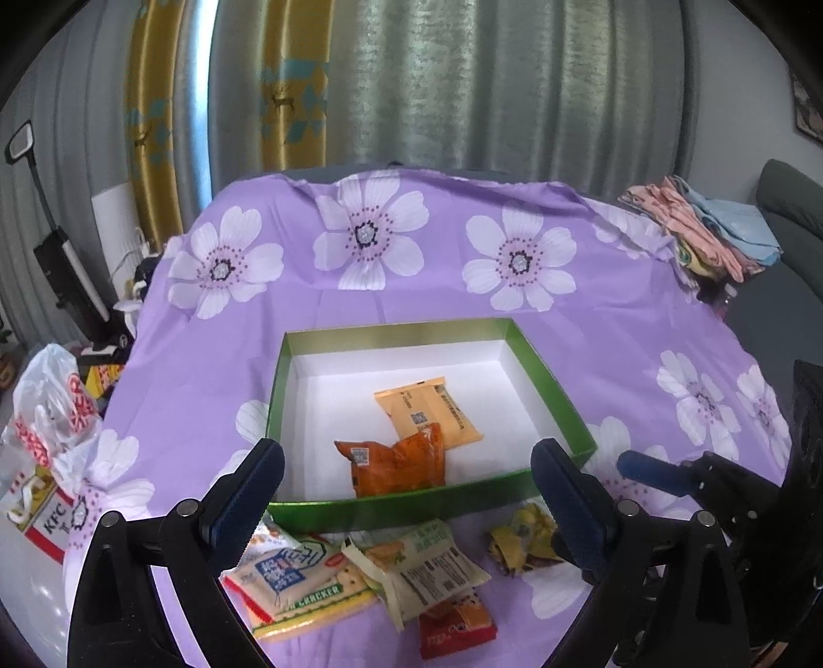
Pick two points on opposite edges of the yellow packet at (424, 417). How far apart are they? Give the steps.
True size: about 6.7 cm
Edge pixels: (398, 435), (453, 399)
Size in the image = sqrt((453 - 398)^2 + (435 - 399)^2) = 66 px
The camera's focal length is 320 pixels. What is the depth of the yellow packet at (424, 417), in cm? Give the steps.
Depth = focal length * true size / size in the image = 320 * 6.7 / 66 = 32.5 cm
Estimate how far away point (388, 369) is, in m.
0.386
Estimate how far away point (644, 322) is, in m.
0.517
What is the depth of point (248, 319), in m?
0.441
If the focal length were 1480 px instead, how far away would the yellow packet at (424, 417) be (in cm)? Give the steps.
Depth = focal length * true size / size in the image = 1480 * 6.7 / 66 = 150.2 cm
